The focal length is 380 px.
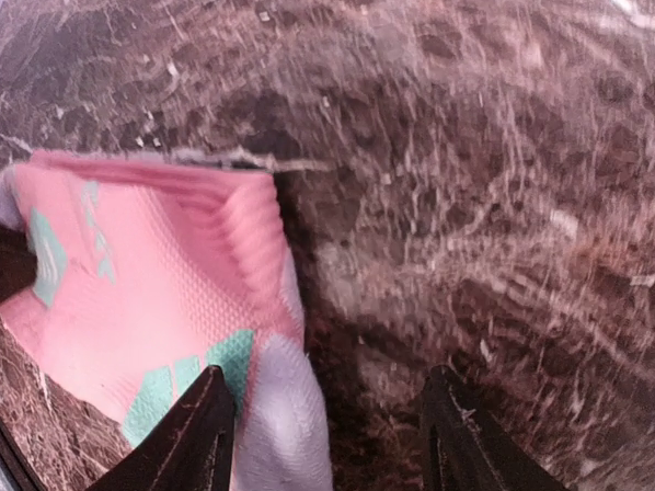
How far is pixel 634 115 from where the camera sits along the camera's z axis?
3.18 inches

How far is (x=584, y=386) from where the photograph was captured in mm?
81

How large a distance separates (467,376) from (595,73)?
0.10 meters

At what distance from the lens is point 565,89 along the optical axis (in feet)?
0.29

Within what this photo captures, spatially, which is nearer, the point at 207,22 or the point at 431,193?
the point at 431,193

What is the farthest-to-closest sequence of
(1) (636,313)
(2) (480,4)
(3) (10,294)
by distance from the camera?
1. (3) (10,294)
2. (2) (480,4)
3. (1) (636,313)

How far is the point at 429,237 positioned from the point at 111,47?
18.8 centimetres

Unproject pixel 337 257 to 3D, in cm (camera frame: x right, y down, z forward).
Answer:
(0.3, 0.3, 10.8)

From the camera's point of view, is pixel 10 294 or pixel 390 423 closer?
pixel 390 423

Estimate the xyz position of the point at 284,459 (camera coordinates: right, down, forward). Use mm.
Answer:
(-10, 52, 81)

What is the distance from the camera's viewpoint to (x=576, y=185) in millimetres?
87

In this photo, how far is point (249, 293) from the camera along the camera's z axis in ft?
0.30

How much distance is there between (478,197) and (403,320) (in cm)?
3.9

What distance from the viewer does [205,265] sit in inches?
3.70

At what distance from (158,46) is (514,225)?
0.538 feet

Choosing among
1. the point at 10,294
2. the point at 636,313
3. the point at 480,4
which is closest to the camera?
the point at 636,313

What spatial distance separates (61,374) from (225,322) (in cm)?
9.0

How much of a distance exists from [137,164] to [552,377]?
0.513 feet

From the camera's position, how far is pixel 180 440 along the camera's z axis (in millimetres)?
50

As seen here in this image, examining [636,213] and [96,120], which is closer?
[636,213]

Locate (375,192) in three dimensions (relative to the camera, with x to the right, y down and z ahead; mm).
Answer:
(14, -15, 106)

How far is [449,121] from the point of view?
0.329 ft

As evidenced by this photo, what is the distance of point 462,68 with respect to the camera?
0.10 meters
